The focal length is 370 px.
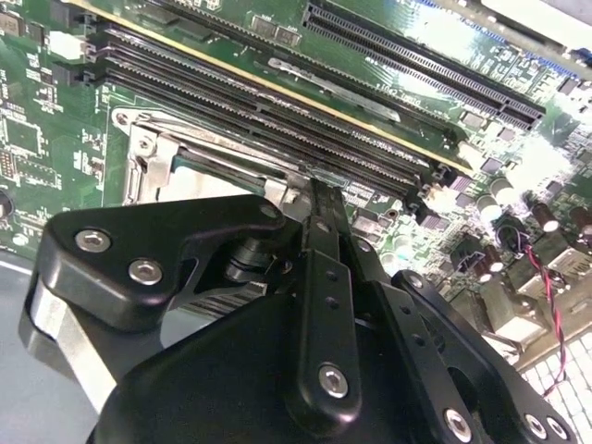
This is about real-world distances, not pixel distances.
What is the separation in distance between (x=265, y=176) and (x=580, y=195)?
13.6 cm

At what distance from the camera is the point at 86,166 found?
0.577 ft

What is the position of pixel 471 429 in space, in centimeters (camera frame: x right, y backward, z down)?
(3.2, -6.5, 3.8)

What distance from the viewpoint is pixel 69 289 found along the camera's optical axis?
67 millimetres

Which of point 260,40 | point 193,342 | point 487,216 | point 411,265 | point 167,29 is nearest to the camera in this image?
point 193,342

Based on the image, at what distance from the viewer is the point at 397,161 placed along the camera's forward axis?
0.496 ft

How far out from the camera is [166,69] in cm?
14.0

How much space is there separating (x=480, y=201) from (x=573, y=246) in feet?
0.14

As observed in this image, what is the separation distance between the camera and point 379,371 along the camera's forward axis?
0.259ft

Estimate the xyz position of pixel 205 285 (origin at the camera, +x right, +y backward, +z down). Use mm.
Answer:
(-25, -101, 18)

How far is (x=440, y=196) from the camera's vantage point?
14.3 cm

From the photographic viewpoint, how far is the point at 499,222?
167mm

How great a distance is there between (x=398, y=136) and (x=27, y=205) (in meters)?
0.20

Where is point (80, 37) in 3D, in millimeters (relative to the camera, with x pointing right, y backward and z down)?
(-74, -125, -63)

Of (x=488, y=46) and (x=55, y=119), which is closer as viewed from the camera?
(x=488, y=46)

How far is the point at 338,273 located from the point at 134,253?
0.05 m

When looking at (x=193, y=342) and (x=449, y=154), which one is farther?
(x=449, y=154)

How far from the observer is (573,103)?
13.3 centimetres

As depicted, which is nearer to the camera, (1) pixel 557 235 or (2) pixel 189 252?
(2) pixel 189 252

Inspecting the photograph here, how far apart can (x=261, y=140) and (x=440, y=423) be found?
12.0 centimetres

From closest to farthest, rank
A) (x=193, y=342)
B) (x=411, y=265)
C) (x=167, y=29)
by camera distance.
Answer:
1. (x=193, y=342)
2. (x=167, y=29)
3. (x=411, y=265)

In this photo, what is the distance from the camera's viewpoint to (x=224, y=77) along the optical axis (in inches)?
5.52

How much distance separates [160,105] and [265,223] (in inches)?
3.27
